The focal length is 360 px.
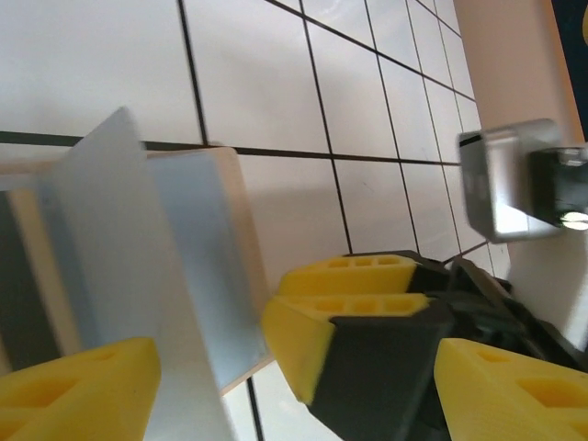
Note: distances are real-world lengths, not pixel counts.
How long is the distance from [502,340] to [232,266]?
10.7 centimetres

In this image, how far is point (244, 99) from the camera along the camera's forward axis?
19.5 centimetres

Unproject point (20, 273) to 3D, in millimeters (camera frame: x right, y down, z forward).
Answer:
(-81, 15, 107)

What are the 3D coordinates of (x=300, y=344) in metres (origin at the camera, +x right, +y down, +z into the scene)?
(0.003, 0.042, 0.127)

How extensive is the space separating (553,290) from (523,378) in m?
0.072

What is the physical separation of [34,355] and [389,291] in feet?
0.432

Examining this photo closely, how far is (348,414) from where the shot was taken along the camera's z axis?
12.1cm

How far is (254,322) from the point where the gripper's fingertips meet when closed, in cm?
7.7

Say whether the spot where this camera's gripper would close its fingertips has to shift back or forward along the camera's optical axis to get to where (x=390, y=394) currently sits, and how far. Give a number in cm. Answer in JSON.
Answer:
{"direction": "forward", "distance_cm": 2.2}

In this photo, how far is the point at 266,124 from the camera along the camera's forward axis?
0.205 metres

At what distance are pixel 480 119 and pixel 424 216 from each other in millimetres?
338

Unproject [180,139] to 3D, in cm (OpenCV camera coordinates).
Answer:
(-5.0, -3.7, 16.2)

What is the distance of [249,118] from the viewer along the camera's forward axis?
7.69 inches

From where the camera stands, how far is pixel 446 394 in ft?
0.290

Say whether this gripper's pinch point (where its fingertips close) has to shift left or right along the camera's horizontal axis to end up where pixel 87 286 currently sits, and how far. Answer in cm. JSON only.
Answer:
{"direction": "left", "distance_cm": 6.8}

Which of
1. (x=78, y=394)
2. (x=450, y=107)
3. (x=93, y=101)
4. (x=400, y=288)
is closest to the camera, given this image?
(x=78, y=394)

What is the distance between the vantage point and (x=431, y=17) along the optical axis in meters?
0.451

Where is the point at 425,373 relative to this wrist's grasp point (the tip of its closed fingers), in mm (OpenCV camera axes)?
(40, 13, 18)

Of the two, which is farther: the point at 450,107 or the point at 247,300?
the point at 450,107

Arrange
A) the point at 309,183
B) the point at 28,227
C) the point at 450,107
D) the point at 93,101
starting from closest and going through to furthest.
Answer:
the point at 28,227 → the point at 93,101 → the point at 309,183 → the point at 450,107

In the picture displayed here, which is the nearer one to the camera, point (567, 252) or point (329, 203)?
point (567, 252)

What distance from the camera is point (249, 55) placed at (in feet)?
0.668

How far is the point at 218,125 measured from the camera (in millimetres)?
179

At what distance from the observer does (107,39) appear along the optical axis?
146 millimetres

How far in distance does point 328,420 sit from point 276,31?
0.213 m

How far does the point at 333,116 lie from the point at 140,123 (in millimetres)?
143

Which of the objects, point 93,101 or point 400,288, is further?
point 400,288
